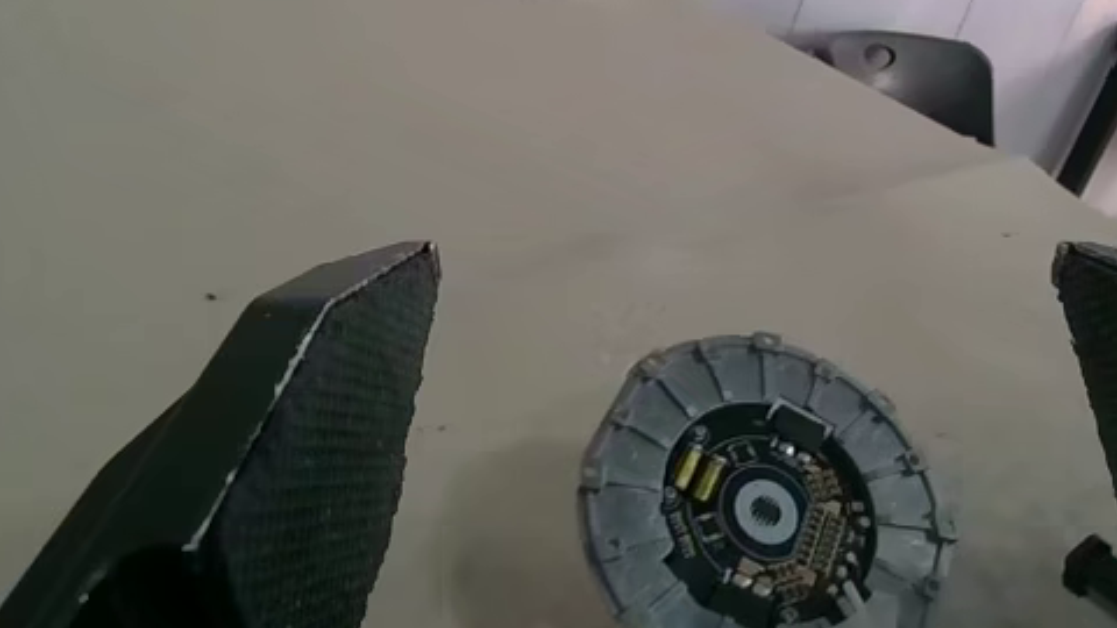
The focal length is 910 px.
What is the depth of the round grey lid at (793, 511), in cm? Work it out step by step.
True span ≈ 7.1 cm
Edges: (607, 600), (915, 453)
Span in pixels = √((915 - 607)² + (600 - 453)²) = 341 px
Distance = focal length · true span / span in pixels = 910 · 7.1 / 341 = 18.9 cm
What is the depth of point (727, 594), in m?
0.174
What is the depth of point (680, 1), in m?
0.802
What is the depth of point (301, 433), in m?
0.068
